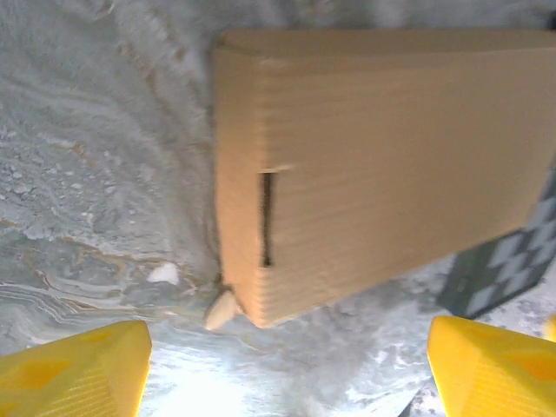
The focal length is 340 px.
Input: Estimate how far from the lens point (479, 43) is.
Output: Approximately 20.5 centimeters
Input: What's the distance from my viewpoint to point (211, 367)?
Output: Approximately 30.2 centimeters
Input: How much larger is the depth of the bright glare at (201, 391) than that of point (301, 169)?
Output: Approximately 14.7 centimeters
